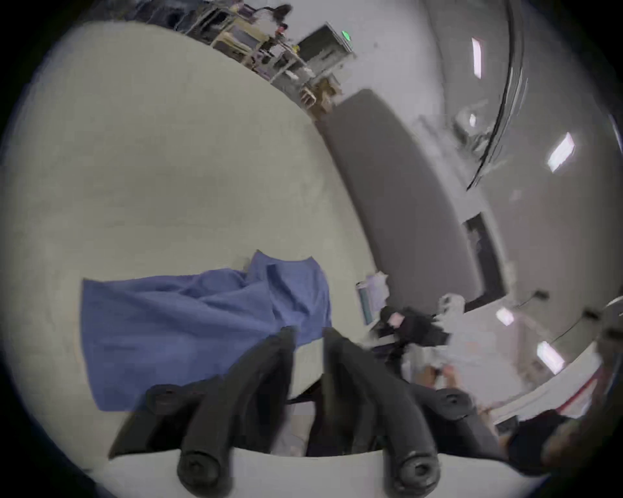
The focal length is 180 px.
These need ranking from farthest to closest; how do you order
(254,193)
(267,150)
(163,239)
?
(267,150) → (254,193) → (163,239)

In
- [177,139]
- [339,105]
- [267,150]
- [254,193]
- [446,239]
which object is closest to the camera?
[177,139]

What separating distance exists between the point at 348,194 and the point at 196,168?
2.920 feet

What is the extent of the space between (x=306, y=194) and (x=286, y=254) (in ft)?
0.917

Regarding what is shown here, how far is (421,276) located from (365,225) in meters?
0.393

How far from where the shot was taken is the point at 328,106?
428.7 cm

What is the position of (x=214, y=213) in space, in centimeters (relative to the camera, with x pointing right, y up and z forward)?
(-16.5, 6.2, 28.5)

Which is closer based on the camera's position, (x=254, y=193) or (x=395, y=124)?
(x=254, y=193)

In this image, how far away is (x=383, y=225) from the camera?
910mm

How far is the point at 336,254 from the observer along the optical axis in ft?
2.023

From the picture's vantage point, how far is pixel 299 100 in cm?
335.1

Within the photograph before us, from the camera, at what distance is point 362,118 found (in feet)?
3.195

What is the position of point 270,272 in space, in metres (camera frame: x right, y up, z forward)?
(-0.068, -0.037, 0.295)

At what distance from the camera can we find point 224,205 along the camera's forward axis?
306mm

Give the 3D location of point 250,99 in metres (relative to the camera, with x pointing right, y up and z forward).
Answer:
(-0.243, 0.597, 0.545)

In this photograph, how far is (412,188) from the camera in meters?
0.815

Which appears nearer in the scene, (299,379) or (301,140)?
(299,379)

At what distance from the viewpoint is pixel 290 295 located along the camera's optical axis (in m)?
0.299

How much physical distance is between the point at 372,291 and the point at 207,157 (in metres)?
0.756

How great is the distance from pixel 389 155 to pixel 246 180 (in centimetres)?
85.4

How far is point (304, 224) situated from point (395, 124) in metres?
0.909

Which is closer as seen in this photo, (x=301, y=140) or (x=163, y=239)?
(x=163, y=239)

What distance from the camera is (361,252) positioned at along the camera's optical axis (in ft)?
2.744
